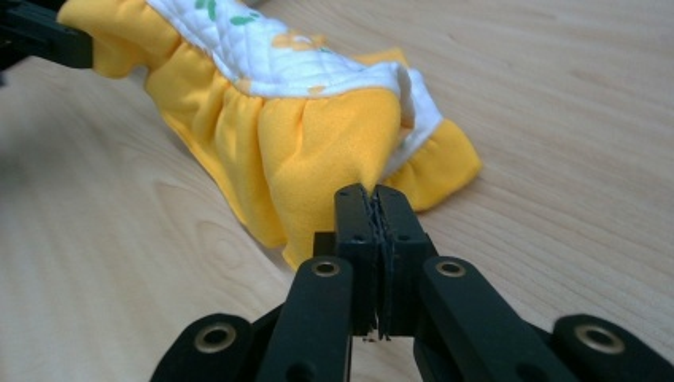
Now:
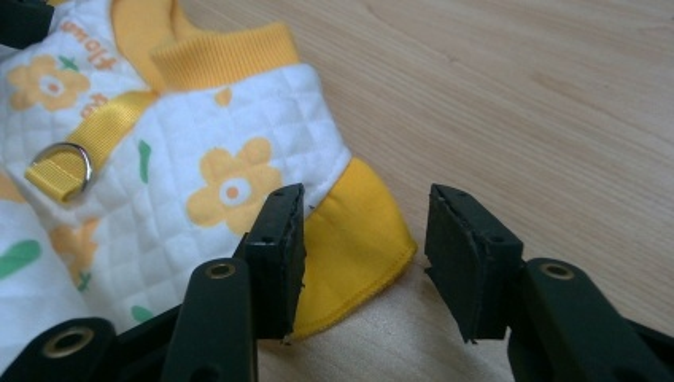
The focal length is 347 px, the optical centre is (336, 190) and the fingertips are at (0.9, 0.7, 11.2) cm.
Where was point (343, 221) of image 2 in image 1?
[438, 153]
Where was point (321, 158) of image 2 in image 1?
[426, 118]
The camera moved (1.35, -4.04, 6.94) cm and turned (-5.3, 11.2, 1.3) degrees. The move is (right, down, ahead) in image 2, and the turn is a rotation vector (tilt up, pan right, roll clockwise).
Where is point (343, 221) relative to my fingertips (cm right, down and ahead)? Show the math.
Match in image 1: (438, 153)
Lens distortion: small
With the camera's turn undone = (438, 153) rotated by (5.3, -11.2, -1.3) degrees = (367, 120)
Parallax in y = 120 - 221 = -101 px
Pixels from centre = 120 - 190 = -70 px
Depth = (focal length × move down - pixels from centre × move ahead) / parallax = (347 × (-4.04) - (-70) × 6.94) / (-101) = (-1401.88 - (-485.8)) / (-101) = -916.08 / (-101) = 9.1 cm
Right of the camera = (x - centre x) × depth / focal length = (343 - 336) × 9.1 / 347 = 0.2 cm
Down from the camera = (y - centre y) × depth / focal length = (221 - 190) × 9.1 / 347 = 0.8 cm
Offset = (right, down, depth) - fingertips = (0.2, 0.8, 9.1) - (0.9, 0.7, 11.2) = (-0.7, 0.1, -2.1) cm
If I closed now, would that point be between the fingertips? yes
